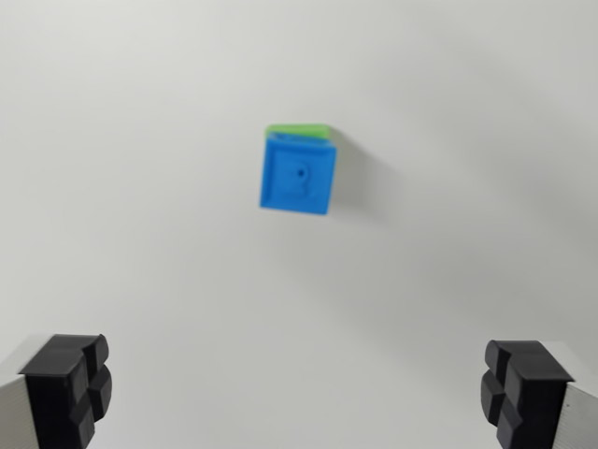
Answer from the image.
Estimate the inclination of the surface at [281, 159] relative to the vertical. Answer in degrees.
83 degrees.
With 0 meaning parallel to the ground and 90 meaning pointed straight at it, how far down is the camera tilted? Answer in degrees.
75 degrees.
